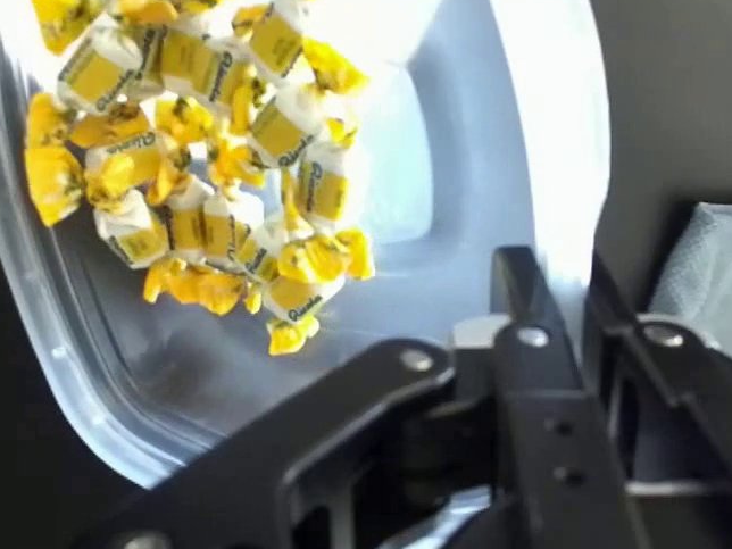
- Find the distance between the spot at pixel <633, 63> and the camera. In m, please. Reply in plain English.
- Along the camera's viewing axis, the spot at pixel <633, 63> is 0.474 m out.
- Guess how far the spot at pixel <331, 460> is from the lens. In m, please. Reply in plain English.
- Looking through the camera, the spot at pixel <331, 460> is about 0.102 m away.
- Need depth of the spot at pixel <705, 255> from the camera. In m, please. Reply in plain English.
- Looking through the camera, the spot at pixel <705, 255> is about 0.581 m away.
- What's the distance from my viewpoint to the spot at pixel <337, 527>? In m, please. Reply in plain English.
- From the viewpoint of this photo, the spot at pixel <337, 527> is 0.108 m away.
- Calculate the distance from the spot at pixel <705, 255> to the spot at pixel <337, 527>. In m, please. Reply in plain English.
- Taking depth into account, the spot at pixel <705, 255> and the spot at pixel <337, 527> are 0.535 m apart.
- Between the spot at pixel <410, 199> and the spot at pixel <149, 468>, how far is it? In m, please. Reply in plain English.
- Measured point to point, the spot at pixel <149, 468> and the spot at pixel <410, 199> are 0.096 m apart.
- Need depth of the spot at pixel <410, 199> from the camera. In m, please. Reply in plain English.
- In this image, the depth of the spot at pixel <410, 199> is roughly 0.207 m.
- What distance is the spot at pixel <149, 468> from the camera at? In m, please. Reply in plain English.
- Measured from the camera, the spot at pixel <149, 468> is 0.219 m away.
